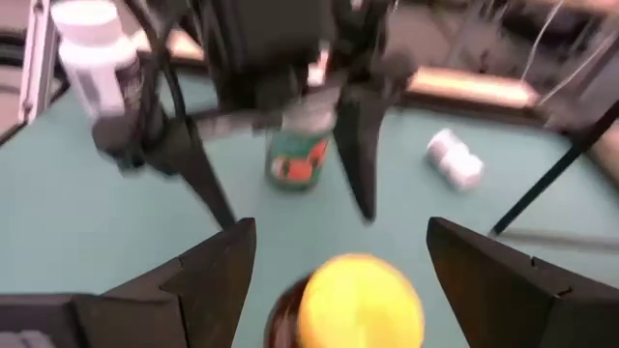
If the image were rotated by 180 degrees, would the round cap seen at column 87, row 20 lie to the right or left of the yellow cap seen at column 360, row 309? right
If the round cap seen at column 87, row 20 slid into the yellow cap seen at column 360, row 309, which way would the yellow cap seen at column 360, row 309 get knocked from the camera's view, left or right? right
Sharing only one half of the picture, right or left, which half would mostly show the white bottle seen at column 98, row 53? left
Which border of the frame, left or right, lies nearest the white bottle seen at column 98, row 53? left
